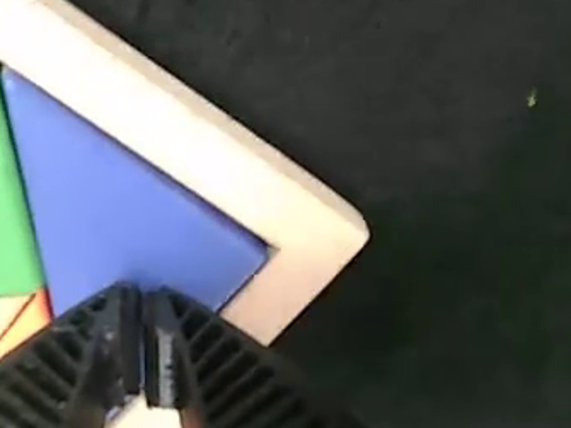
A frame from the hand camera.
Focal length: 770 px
Operator: Depth estimate for the wooden tray at x=166, y=135, please. Give it in centimeters. Roughly is fine.
Robot: It's 11cm away.
Operator: Depth estimate for the spot at x=512, y=45, please. Give it in centimeters. Roughly is fine.
Robot: It's 11cm away.
Operator: Depth estimate for the spot at x=38, y=261, please. Give it in centimeters. Roughly is fine.
Robot: It's 12cm away.
Operator: Depth estimate for the spot at x=326, y=266, please. Give it in centimeters. Roughly is fine.
Robot: It's 12cm away.
Operator: Depth estimate for the spot at x=200, y=282, please. Give it in centimeters. Roughly is fine.
Robot: It's 12cm away.
Operator: Depth estimate for the spot at x=200, y=306, please. Give it in centimeters. Roughly is fine.
Robot: It's 12cm away.
Operator: Report the depth value at the spot at x=154, y=318. Give it in centimeters. Roughly is fine.
Robot: I'd say 11cm.
